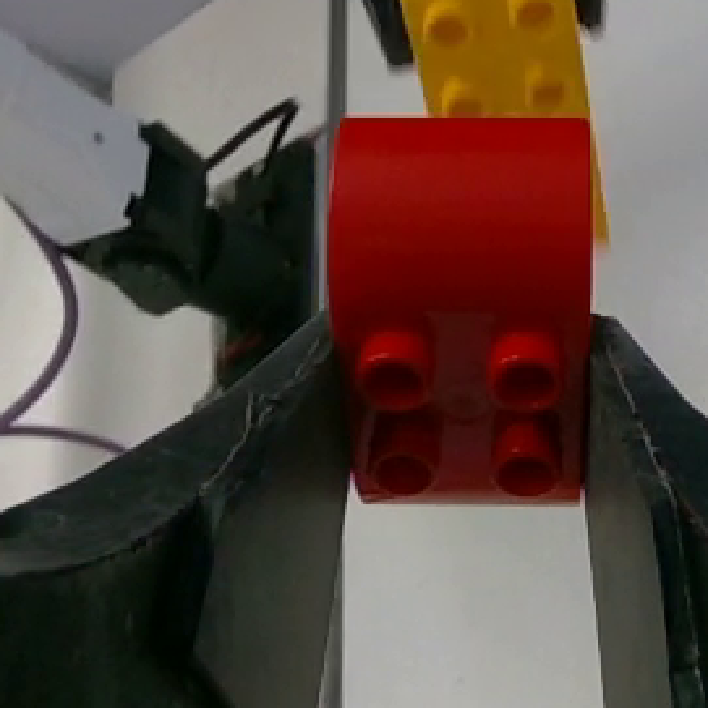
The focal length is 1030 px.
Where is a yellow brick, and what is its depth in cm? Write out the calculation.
Location: (489, 14)
Edges: (414, 51), (579, 26)
Size in the image = √((579 - 414)² + (51 - 26)²) = 167 px
Actual size ≈ 3.1 cm
Distance from the camera = focal length × actual size / size in the image = 1030 × 3.1 / 167 = 19.1 cm
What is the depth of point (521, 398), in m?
0.13
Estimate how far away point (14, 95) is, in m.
0.48
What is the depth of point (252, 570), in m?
0.09
